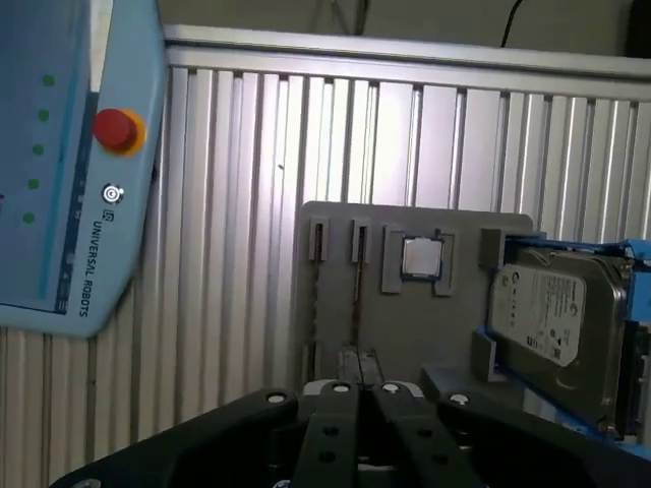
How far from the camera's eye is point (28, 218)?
1.061 ft

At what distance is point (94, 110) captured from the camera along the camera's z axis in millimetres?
315

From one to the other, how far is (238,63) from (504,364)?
1.105 feet

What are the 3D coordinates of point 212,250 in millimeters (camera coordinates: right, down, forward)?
(-102, 2, 358)

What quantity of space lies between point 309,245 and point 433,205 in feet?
0.382

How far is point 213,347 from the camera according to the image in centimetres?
36.3

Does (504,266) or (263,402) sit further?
(504,266)

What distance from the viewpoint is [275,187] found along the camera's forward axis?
356 millimetres

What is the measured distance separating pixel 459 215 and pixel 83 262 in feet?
1.043

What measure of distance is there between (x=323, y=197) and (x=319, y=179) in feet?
0.054

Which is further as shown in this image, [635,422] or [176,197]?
[176,197]

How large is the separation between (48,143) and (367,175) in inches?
10.35

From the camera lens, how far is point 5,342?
14.20 inches

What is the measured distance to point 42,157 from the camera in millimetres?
319

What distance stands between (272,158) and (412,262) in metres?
0.153

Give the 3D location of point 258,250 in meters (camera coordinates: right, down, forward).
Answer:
(-0.060, 0.002, 0.359)

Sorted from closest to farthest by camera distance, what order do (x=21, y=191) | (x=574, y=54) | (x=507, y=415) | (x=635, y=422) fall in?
(x=507, y=415) → (x=635, y=422) → (x=21, y=191) → (x=574, y=54)

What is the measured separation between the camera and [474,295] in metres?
0.359

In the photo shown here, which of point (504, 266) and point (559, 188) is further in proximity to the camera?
point (559, 188)

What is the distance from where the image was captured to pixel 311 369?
34.7 cm

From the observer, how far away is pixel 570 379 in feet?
0.811

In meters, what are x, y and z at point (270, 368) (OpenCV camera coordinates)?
(-0.051, 0.109, 0.365)

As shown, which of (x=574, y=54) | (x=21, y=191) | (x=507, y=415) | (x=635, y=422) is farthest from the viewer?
(x=574, y=54)
